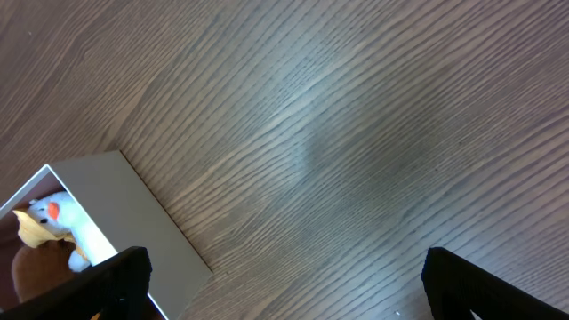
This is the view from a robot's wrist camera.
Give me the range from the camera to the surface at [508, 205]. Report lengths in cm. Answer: 27.9
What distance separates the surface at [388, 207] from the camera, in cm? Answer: 30.2
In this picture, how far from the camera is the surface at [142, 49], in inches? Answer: 12.8
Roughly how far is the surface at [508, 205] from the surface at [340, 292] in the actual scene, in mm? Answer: 195
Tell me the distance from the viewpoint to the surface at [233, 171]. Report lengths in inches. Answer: 12.9
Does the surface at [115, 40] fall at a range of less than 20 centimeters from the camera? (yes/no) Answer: no
